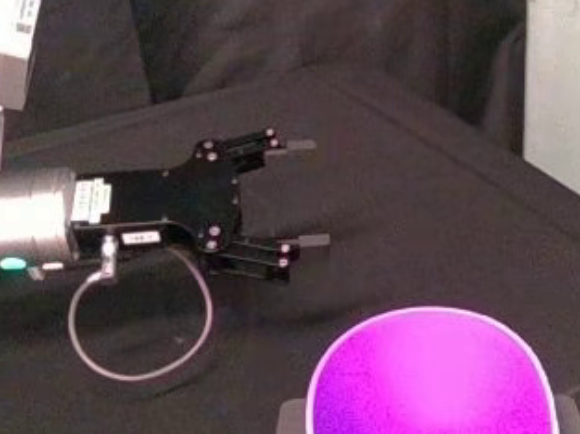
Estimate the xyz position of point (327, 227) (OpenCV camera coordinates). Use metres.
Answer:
(0.032, 0.008, 0.619)

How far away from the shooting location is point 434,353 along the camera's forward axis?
163 mm

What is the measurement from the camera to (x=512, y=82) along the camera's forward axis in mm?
1058

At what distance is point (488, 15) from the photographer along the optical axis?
982mm

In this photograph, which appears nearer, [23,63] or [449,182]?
[23,63]

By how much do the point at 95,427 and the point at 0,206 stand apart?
5.70 inches

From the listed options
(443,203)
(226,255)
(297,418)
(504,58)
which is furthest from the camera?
(504,58)

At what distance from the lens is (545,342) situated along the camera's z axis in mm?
470

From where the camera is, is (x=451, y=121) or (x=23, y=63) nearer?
(x=23, y=63)

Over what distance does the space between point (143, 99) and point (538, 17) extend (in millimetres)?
562

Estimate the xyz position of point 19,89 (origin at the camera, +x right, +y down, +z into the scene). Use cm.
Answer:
(-12.3, -5.9, 34.8)

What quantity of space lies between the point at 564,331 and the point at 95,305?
339 mm

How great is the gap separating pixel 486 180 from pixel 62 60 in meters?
0.477

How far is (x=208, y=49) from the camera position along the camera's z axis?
890 mm

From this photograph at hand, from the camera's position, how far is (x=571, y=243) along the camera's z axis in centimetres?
55.5

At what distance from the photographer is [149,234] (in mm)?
443

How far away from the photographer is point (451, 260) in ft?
1.830

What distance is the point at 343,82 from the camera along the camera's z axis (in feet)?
2.869

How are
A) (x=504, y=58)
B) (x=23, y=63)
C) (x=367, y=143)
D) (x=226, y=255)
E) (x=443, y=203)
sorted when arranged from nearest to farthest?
(x=23, y=63) < (x=226, y=255) < (x=443, y=203) < (x=367, y=143) < (x=504, y=58)

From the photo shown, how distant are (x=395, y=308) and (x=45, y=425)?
0.238 meters

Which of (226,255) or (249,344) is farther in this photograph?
(249,344)

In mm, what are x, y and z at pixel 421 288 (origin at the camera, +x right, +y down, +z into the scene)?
(98, 53, 534)

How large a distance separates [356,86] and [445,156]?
0.205m
